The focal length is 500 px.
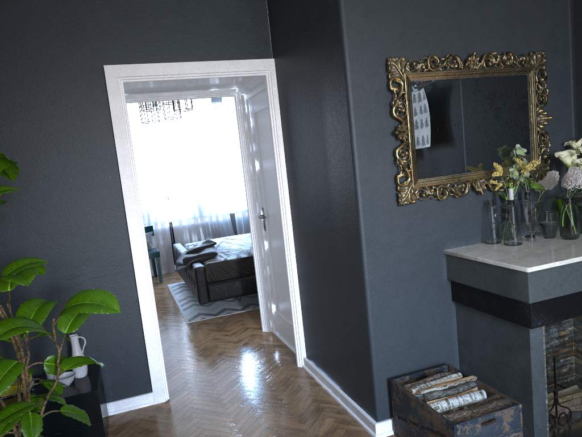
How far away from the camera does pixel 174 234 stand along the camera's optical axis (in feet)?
26.1

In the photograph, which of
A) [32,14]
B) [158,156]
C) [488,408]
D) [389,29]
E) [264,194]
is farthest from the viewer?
[158,156]

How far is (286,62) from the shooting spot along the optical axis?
3.33 meters

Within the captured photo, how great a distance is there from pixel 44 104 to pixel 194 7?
1158 millimetres

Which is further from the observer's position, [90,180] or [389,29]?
[90,180]

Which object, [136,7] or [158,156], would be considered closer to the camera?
[136,7]

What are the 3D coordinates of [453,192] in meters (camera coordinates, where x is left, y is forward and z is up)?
(-0.90, 2.80, 0.19)

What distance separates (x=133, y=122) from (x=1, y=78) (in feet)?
15.1

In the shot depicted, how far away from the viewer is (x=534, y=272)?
2.29 meters

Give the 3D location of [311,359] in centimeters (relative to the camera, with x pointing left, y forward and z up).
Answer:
(-15, 373, -98)

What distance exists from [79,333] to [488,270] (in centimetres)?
255

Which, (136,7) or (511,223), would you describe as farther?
(136,7)

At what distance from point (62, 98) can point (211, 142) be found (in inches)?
191

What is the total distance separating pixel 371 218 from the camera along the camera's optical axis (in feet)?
8.75

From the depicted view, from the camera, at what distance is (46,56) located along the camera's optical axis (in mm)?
3104

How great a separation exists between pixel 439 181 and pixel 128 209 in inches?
77.2

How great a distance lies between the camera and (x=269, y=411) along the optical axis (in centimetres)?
321

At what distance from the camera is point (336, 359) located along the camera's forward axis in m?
3.24

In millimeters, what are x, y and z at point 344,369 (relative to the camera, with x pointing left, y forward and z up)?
(-332, 3145, -888)

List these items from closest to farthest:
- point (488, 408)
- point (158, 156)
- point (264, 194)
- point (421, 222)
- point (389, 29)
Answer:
point (488, 408)
point (389, 29)
point (421, 222)
point (264, 194)
point (158, 156)

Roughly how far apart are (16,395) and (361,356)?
6.58ft

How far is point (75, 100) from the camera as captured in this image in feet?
10.4

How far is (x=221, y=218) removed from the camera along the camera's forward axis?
816 centimetres
